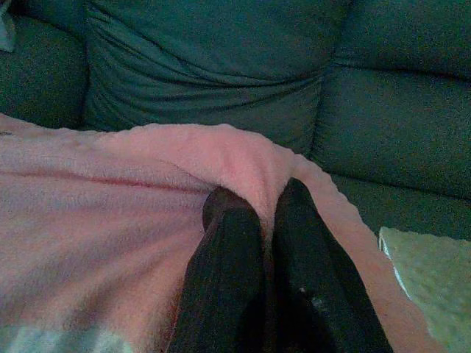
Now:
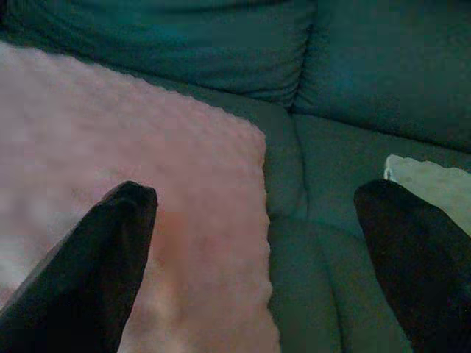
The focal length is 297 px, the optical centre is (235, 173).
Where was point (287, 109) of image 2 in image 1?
hidden
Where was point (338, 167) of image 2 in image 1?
hidden
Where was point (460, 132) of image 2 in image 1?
[437, 186]
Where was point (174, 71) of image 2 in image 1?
hidden
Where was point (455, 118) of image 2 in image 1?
[432, 177]
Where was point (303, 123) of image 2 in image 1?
hidden
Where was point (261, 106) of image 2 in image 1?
hidden
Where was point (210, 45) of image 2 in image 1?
hidden
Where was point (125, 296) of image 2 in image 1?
on the gripper
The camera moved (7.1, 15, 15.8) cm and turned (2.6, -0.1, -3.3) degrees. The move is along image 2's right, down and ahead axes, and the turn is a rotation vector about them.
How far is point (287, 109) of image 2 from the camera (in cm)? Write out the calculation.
In image 1: hidden, so can't triangulate
Depth ~ 50.7 cm
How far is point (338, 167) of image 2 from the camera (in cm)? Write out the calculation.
In image 1: hidden, so can't triangulate
Depth ~ 37.6 cm
